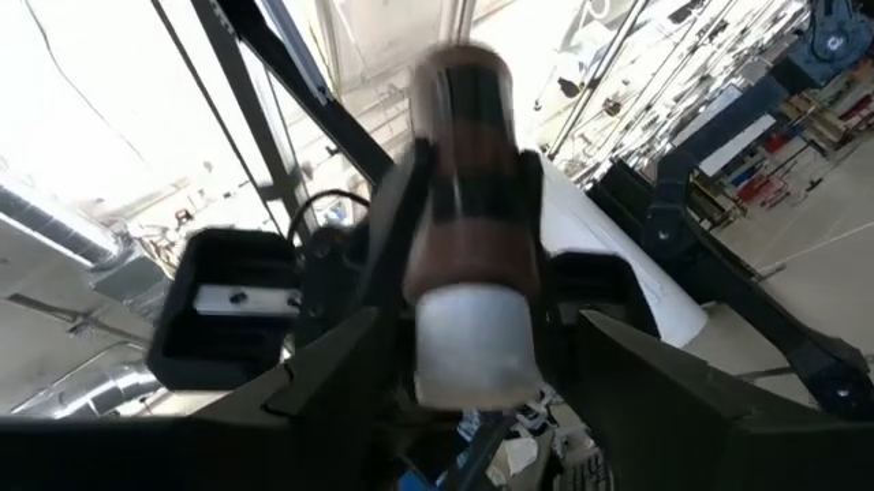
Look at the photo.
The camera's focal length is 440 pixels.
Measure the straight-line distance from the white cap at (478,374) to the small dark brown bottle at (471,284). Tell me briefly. Best guess: 1.9 centimeters.
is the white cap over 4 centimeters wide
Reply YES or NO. NO
